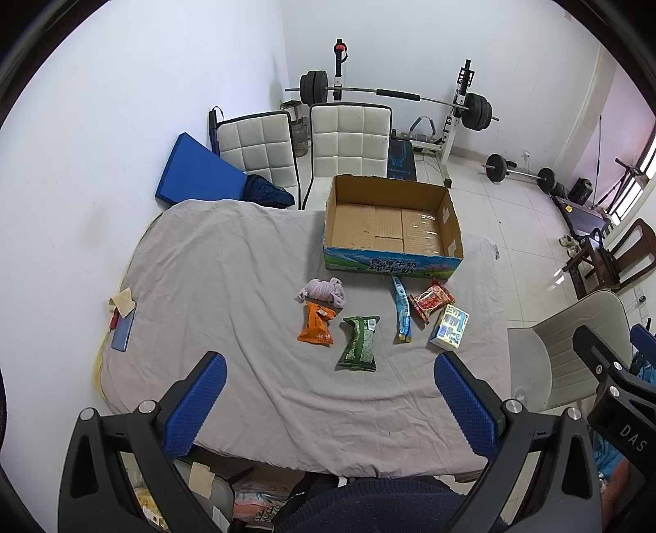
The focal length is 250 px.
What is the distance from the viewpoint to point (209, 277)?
629 mm

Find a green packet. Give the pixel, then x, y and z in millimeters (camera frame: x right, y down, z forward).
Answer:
(359, 343), at (60, 134, 502)

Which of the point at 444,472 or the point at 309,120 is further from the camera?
the point at 309,120

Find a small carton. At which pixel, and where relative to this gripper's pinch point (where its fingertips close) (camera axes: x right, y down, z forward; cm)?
(450, 326), offset (26.7, 7.2, 37.7)

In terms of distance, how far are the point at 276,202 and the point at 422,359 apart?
93.3 centimetres

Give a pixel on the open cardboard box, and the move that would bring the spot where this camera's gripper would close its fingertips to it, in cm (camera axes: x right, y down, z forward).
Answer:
(390, 263), offset (13.8, -6.9, 43.5)

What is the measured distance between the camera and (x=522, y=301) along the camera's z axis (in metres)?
1.326

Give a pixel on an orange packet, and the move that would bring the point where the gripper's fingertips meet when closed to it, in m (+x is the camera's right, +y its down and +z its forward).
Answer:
[316,324], offset (-0.029, 0.064, 0.403)

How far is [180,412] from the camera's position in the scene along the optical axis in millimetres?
73

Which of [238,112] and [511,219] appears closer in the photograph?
[238,112]

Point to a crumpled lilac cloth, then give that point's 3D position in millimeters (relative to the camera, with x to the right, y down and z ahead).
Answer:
[324,290], at (-12, 28, 566)

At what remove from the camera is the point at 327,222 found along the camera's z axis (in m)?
0.589

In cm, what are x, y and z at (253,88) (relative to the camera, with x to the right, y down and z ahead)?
(-48.8, -121.9, 122.6)

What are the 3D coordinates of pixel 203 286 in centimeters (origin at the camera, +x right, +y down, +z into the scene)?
(-34.0, 2.2, 61.6)

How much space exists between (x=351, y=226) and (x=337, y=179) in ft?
0.457

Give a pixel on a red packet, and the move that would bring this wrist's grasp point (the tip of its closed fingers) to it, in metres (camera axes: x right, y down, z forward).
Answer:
(431,301), offset (0.240, 0.021, 0.428)

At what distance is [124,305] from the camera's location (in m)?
0.558

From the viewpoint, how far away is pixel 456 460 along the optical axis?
389 mm

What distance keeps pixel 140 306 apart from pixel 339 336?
0.580 metres

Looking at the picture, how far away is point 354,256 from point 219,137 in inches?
37.08

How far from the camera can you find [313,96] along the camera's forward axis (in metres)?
1.478

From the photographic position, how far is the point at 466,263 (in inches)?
25.08
